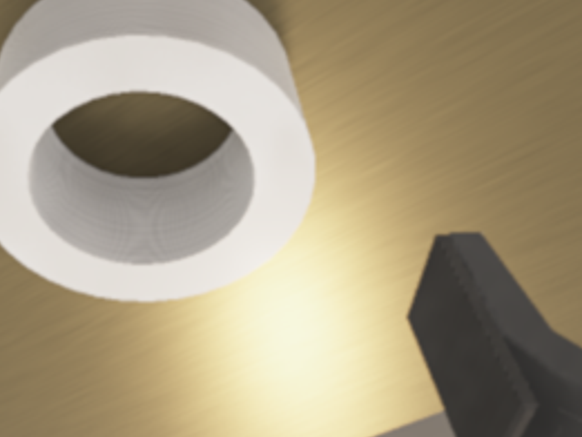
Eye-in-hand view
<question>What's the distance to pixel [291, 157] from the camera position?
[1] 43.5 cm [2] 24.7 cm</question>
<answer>2</answer>
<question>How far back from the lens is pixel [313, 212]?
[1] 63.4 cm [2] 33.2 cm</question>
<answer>2</answer>
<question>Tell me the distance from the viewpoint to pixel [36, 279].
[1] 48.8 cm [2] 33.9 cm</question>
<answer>2</answer>
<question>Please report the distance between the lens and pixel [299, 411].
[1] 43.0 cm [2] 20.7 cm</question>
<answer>1</answer>
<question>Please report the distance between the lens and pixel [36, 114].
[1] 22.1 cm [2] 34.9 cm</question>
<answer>1</answer>
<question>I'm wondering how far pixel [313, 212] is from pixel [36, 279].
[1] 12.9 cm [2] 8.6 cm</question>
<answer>1</answer>
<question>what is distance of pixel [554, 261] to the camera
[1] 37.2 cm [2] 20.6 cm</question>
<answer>1</answer>
